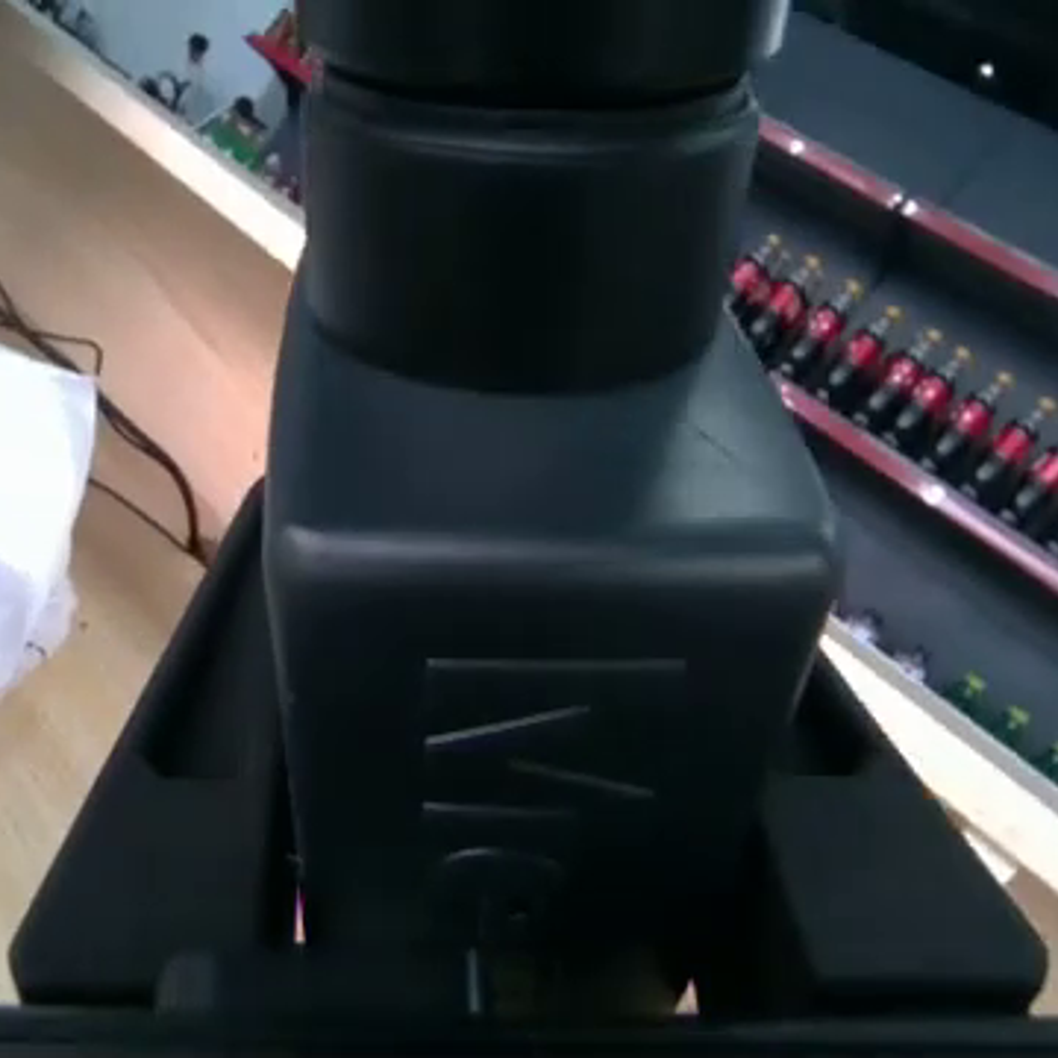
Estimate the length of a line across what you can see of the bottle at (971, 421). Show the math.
Real size ~ 21.3 cm
Endpoints: (938, 472), (1004, 372)
Apparent size = sqrt((1004 - 938)**2 + (472 - 372)**2) = 120 px
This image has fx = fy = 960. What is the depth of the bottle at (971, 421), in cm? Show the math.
Depth = focal length * real size / apparent size = 960 * 21.3 / 120 = 170.4 cm
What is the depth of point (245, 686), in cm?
9.0
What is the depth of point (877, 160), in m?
1.881
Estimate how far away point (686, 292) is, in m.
0.067
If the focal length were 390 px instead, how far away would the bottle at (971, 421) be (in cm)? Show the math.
Depth = focal length * real size / apparent size = 390 * 21.3 / 120 = 69.2 cm
